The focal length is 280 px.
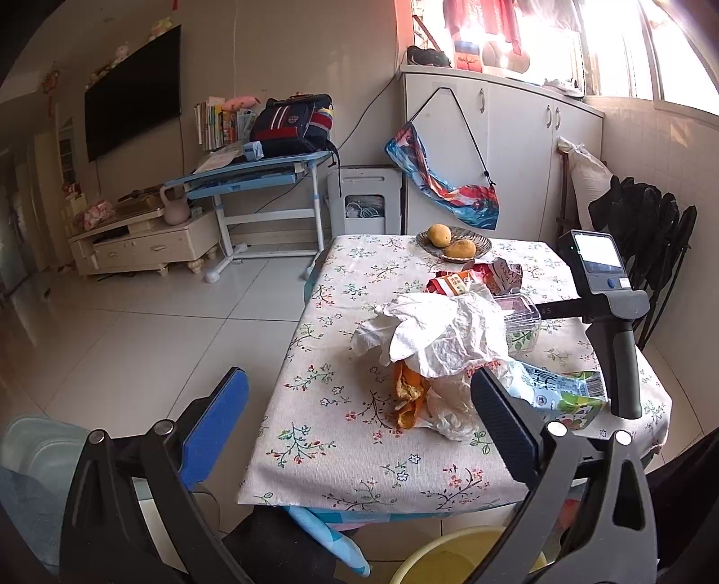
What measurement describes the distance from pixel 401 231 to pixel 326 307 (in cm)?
111.5

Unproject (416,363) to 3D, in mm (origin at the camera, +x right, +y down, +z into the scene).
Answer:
(48, 58, 216)

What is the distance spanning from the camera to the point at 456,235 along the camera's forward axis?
0.58m

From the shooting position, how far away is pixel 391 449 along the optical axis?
203 millimetres

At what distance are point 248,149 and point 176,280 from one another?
922 mm

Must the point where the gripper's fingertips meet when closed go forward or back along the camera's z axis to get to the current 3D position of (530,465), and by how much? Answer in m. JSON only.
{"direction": "back", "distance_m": 0.073}

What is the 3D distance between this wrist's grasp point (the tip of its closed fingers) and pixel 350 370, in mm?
162

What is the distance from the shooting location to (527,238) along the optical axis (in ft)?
4.38

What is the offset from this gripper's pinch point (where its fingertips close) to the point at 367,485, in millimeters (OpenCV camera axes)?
(8, 117, 47)

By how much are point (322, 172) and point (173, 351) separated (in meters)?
1.09

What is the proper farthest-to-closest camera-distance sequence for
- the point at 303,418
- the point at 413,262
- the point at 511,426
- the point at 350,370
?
the point at 413,262 → the point at 350,370 → the point at 303,418 → the point at 511,426

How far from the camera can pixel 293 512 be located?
0.660ft

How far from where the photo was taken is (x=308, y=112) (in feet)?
3.18

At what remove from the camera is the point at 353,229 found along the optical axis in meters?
1.40

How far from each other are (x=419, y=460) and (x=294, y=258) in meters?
1.43

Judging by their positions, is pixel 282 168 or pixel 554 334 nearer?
pixel 554 334

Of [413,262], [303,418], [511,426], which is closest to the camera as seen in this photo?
[511,426]

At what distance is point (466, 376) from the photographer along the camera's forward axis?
0.666ft

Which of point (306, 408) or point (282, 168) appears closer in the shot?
point (306, 408)

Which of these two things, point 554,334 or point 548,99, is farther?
point 548,99

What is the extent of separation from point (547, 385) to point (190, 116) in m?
2.01

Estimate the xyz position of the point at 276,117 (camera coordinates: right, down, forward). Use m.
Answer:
(-0.341, -0.733, 0.958)

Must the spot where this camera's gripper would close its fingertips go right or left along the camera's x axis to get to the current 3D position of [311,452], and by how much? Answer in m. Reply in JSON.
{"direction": "left", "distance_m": 0.038}

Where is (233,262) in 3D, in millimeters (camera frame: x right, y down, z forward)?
(-747, -176, 1540)

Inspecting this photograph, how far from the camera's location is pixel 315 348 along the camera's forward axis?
1.031 ft

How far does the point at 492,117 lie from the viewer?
1.02 metres

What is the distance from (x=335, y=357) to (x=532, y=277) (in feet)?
1.24
